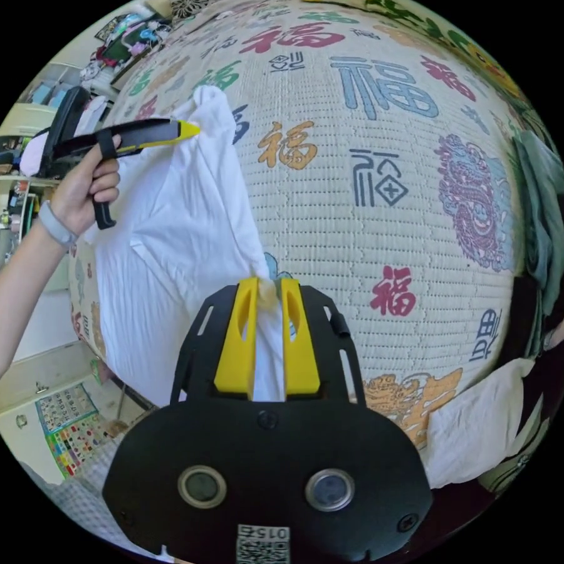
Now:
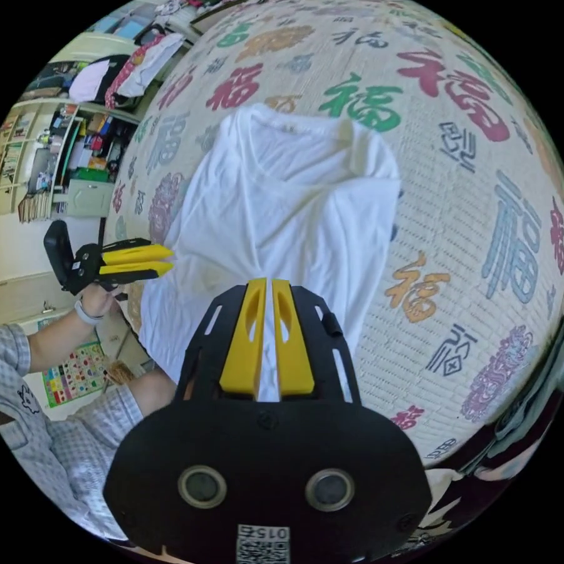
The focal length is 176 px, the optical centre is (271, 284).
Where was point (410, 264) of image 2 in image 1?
[268, 132]
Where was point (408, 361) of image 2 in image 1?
[325, 206]
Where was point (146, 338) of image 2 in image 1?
[112, 360]
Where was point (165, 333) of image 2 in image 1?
[121, 338]
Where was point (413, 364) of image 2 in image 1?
[335, 207]
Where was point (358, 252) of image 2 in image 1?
[225, 151]
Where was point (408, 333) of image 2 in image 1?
[301, 179]
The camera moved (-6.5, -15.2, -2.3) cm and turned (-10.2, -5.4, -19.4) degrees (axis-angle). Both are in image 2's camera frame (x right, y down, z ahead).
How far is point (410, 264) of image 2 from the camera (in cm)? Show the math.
Match in image 1: (268, 132)
Lens distortion: too large to triangulate
Estimated depth ≈ 13.5 cm
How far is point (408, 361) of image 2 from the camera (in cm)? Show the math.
Match in image 1: (325, 206)
Lens distortion: too large to triangulate
Estimated depth ≈ 14.5 cm
